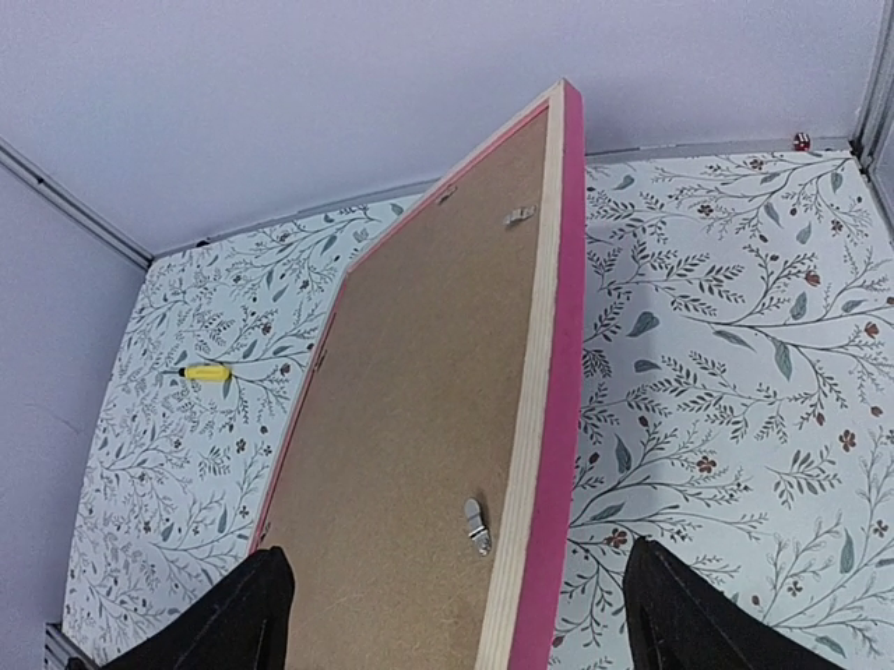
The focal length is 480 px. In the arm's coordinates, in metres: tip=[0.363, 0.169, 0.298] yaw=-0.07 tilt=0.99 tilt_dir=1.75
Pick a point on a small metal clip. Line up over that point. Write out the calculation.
Small metal clip: at (479, 536)
Where the gripper would land: (517, 572)
Error right in the image ≈ -0.018 m
Error up in the image ≈ 0.015 m
Image right, in the arm's axes = (cos(yaw), sin(yaw)) = (cos(-0.07), sin(-0.07)) = (0.998, -0.070)
Image up, in the arm's axes = (-sin(yaw), cos(yaw)) = (0.070, 0.998)
Move = error right × image right + error up × image up = -0.018 × (0.998, -0.070) + 0.015 × (0.070, 0.998) = (-0.017, 0.016) m
Goal = tip + move = (0.363, 0.169) + (-0.017, 0.016) = (0.346, 0.185) m
Distance to move = √((-0.017)² + 0.016²) = 0.023 m
Lined up to begin with (within 0.02 m)? 0.023 ≥ 0.02, so no
